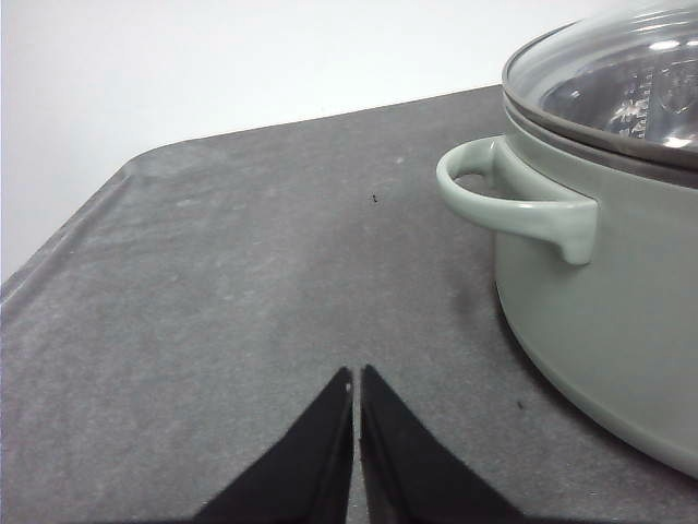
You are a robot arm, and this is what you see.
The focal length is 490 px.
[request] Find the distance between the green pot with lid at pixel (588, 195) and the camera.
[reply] 16.7 cm.
